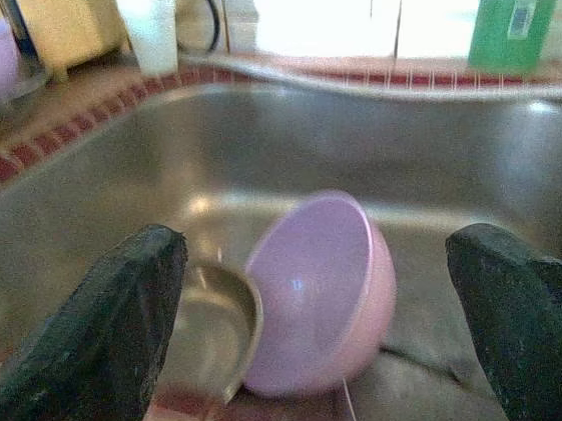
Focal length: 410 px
how far is the small steel bowl at (205, 327) from the surface at (526, 200) in real life
A rough figure will do.
Answer:
30 centimeters.
In this picture, how far from the camera is the small steel bowl at (205, 327)? A rough figure will do.
Answer:
30 centimeters.
Looking at this photo, what's the depth of the surface at (218, 192)? A rough figure will do.
Answer:
44 centimeters.
Between the surface at (524, 306) and the surface at (544, 132), which is at greater depth?
Answer:
The surface at (544, 132).
How far apart are the surface at (524, 306) and the surface at (544, 132) in real space, point to point? A rough figure will do.
Answer:
33 centimeters.
